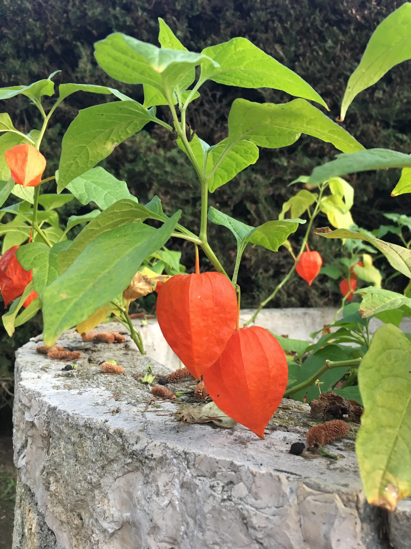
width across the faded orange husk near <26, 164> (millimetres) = 31
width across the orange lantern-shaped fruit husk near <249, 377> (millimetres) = 44
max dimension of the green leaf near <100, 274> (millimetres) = 80
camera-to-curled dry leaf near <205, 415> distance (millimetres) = 354
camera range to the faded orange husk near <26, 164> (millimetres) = 387
